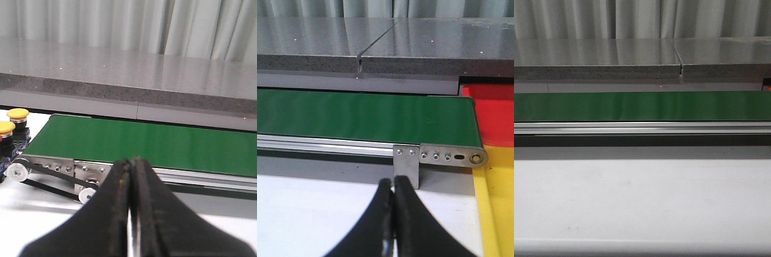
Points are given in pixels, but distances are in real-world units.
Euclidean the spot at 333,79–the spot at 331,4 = 28 inches
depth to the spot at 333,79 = 26 inches
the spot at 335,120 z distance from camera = 16 inches
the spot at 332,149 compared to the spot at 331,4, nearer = the spot at 332,149
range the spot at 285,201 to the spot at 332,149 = 3 inches
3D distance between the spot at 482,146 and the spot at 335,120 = 8 inches
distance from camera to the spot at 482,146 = 13 inches
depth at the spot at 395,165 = 14 inches
